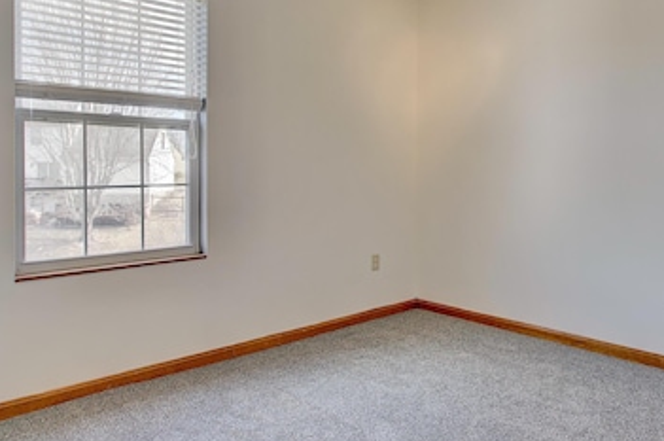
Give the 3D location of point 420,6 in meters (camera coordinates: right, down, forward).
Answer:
(0.68, -1.63, 4.13)

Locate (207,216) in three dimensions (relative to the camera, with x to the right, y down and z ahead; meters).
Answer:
(-0.67, -0.03, 3.14)

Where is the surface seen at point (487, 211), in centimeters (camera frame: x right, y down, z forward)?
(107, -7, 380)

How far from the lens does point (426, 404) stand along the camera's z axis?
103 inches

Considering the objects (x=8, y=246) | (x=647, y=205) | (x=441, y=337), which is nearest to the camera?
(x=8, y=246)

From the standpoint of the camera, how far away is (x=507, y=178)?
3.65 m

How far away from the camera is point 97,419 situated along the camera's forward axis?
100 inches

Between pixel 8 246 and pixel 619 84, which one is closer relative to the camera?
pixel 8 246

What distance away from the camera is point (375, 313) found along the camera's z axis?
4.06 metres

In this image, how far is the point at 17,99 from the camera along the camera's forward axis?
2511mm

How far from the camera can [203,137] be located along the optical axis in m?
3.10

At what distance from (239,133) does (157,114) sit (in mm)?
471

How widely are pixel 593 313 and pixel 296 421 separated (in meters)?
1.89

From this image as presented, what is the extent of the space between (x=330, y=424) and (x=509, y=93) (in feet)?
7.71

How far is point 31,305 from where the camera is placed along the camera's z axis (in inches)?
103

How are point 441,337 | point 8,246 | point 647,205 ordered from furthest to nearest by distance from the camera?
1. point 441,337
2. point 647,205
3. point 8,246

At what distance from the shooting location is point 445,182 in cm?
407

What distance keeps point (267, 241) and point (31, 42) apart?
62.7 inches

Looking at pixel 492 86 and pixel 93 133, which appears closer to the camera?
pixel 93 133

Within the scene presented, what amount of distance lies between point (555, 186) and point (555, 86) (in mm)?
621

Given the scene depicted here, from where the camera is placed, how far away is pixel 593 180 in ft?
10.5

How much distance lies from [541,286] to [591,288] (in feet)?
1.06

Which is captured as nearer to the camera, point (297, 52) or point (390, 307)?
point (297, 52)
